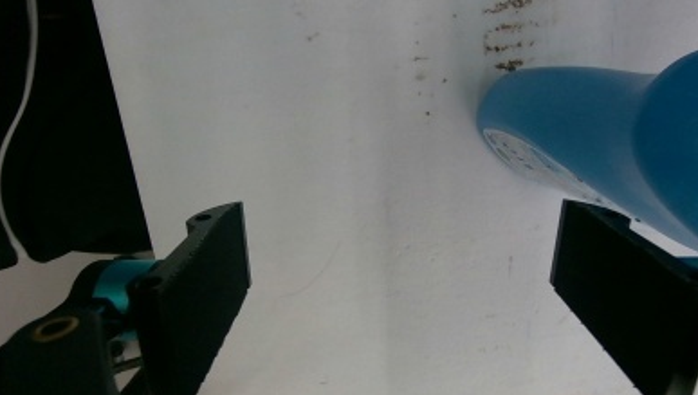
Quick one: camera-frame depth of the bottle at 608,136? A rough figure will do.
12 centimeters.
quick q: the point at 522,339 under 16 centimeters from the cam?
No.
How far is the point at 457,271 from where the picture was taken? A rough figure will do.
26 centimeters.
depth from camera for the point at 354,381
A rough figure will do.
28 centimeters.
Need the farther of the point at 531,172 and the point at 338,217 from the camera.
The point at 338,217.
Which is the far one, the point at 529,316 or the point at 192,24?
The point at 529,316.
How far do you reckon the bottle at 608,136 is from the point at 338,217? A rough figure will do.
17 centimeters.
